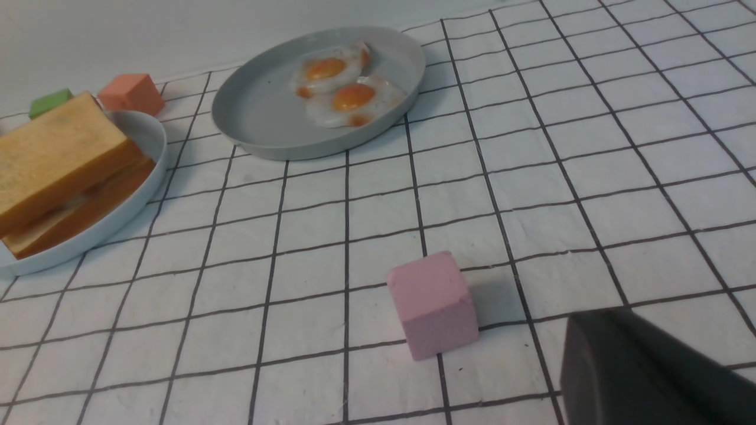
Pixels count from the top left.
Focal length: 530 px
[request] Can the hand, opened 1.5 cm, get around the pink cube? Reply YES or NO.
[reply] NO
